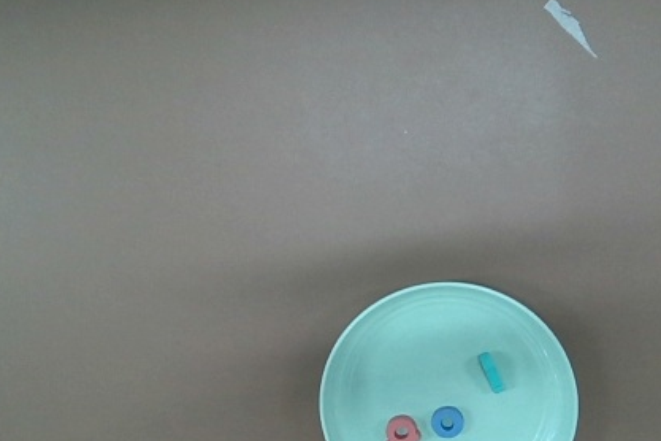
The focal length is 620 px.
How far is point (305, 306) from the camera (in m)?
0.497
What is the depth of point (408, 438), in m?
0.495
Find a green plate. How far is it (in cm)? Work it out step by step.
Location: (405, 357)
Endpoints: (320, 404), (577, 404)
Apparent size = 577 - 320 = 257 px
Actual size: about 19.7 cm
Distance = focal length * actual size / apparent size = 620 * 19.7 / 257 = 47.5 cm
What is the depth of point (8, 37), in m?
0.484
